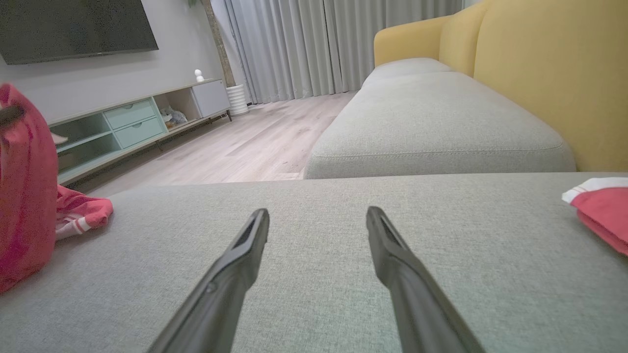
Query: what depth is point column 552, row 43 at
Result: ~0.546 meters.
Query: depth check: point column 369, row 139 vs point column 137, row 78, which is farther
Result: Point column 137, row 78.
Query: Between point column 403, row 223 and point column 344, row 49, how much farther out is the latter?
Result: ~2.933 meters.
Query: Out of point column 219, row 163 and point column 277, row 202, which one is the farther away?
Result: Point column 219, row 163.
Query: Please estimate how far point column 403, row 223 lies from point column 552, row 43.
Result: ~0.697 meters.
